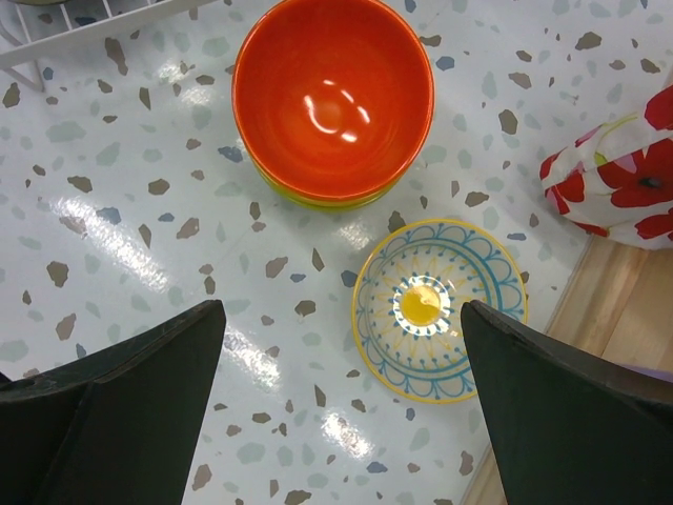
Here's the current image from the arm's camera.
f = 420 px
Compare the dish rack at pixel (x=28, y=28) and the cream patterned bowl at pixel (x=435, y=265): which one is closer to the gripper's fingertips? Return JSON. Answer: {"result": "cream patterned bowl"}
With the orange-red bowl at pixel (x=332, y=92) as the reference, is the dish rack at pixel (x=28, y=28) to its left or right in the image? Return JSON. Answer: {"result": "left"}
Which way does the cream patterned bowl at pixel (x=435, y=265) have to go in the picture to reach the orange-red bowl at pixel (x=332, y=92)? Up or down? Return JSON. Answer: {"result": "up"}
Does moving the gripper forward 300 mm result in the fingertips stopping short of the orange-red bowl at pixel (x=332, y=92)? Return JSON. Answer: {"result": false}
